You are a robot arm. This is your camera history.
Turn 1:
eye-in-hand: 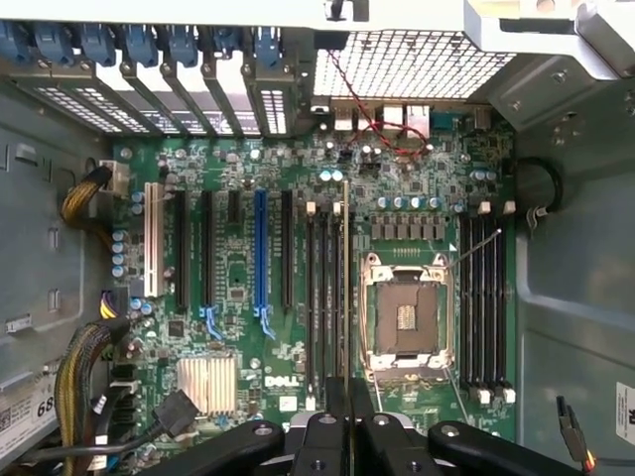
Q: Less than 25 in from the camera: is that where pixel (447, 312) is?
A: Yes.
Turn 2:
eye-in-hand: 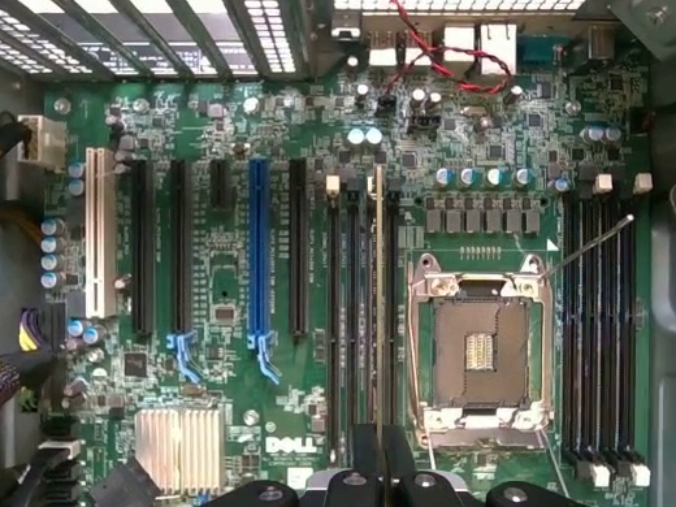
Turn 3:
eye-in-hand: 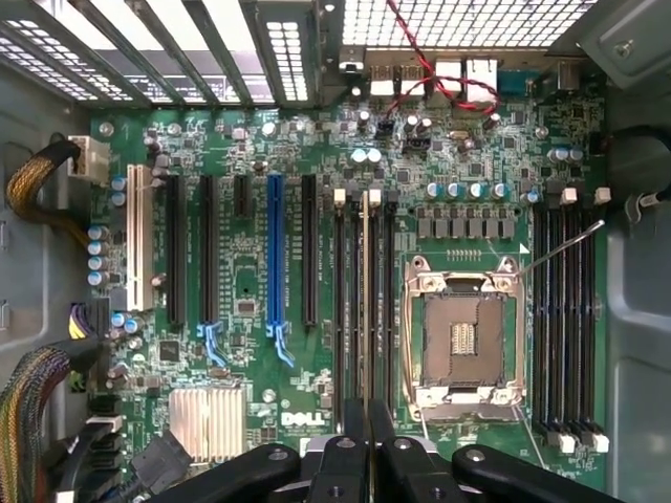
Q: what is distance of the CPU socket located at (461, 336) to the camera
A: 10.2 in.
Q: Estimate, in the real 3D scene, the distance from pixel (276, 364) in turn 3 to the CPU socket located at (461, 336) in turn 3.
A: 4.6 in.
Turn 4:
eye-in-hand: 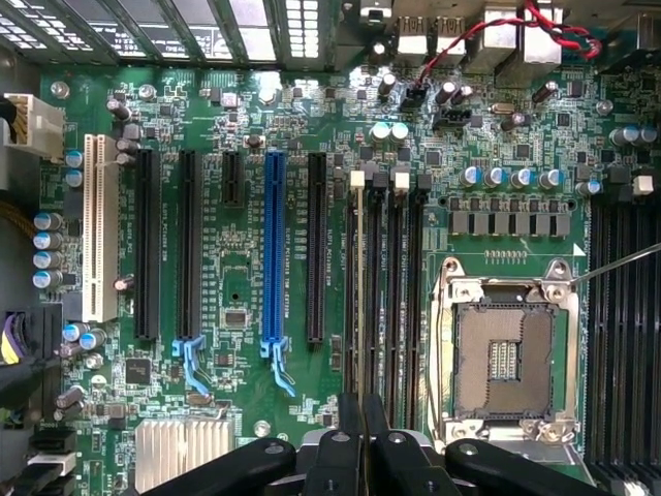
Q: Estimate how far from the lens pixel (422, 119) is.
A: 8.1 in.
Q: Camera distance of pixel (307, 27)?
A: 6.4 in.
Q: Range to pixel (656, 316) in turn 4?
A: 8.1 in.
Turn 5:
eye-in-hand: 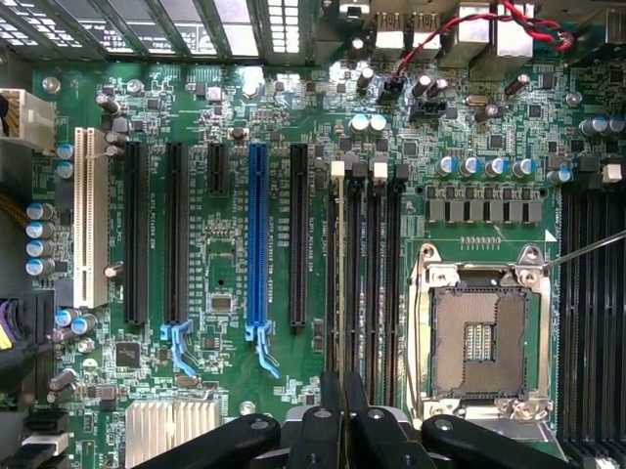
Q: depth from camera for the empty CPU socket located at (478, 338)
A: 8.0 in.
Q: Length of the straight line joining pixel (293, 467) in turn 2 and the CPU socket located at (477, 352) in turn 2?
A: 4.6 in.
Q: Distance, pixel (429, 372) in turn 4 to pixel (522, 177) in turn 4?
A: 4.2 in.
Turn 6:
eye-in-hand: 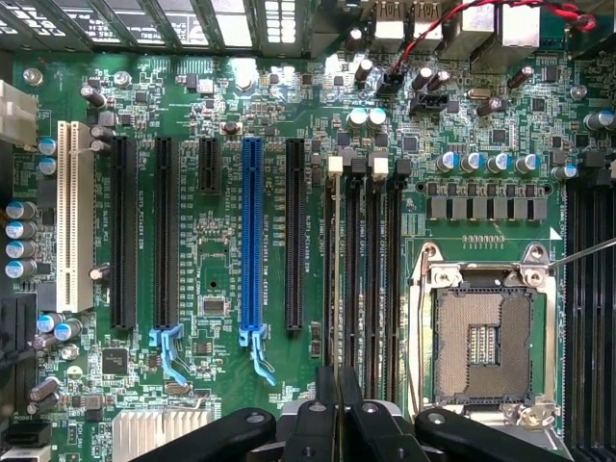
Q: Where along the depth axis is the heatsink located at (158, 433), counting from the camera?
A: 7.1 in.
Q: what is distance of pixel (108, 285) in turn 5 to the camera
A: 7.7 in.
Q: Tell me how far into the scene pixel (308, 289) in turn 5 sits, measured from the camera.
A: 7.9 in.
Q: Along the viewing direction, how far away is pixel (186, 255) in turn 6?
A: 7.3 in.
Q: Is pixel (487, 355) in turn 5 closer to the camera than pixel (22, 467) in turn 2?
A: Yes.
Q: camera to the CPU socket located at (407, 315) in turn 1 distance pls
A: 12.4 in.
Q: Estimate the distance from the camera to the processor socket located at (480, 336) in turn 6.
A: 7.5 in.
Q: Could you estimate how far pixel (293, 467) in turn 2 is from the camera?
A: 10.8 in.
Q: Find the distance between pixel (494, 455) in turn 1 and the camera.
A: 3.2 in.
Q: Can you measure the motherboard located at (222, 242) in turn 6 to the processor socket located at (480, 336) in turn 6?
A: 5.5 in.
